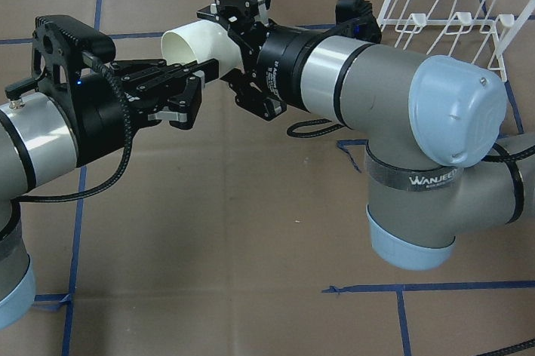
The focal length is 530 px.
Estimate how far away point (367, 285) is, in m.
0.778
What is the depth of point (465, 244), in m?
0.798
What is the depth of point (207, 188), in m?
0.857
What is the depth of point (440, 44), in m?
0.938
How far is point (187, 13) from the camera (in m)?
1.002
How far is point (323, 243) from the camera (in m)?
0.809
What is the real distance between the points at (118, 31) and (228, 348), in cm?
59.8
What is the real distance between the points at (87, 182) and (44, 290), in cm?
18.1
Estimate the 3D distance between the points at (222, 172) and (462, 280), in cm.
39.4
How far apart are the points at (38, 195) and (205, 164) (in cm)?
28.1
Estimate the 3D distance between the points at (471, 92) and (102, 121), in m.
0.288
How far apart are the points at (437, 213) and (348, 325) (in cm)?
37.6
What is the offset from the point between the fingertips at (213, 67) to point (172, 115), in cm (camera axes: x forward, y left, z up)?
-8.3, 3.7, -5.8
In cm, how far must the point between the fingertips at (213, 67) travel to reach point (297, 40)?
11.9
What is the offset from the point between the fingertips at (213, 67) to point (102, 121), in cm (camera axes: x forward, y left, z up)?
-11.3, 9.5, -6.5
